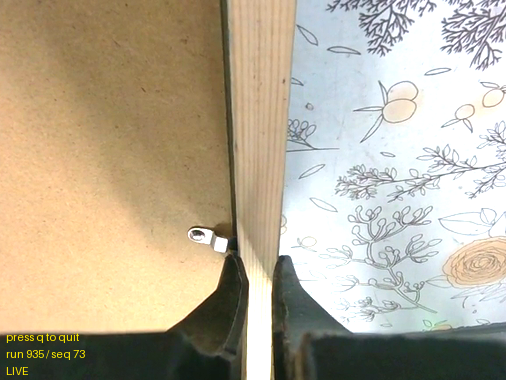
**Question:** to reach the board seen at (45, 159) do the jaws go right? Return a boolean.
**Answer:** False

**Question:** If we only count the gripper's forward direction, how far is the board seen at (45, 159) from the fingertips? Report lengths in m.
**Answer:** 0.018 m

